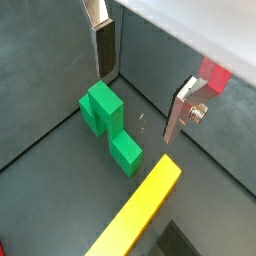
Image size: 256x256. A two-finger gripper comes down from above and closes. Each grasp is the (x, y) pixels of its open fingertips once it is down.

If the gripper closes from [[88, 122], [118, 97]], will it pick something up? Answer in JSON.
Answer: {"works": true}

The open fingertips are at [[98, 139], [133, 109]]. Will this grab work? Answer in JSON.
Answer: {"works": true}

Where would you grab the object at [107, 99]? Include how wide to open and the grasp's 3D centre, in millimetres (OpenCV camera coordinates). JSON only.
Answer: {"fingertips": [[101, 141], [129, 106]], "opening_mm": 76, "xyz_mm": [-16, -9, 278]}

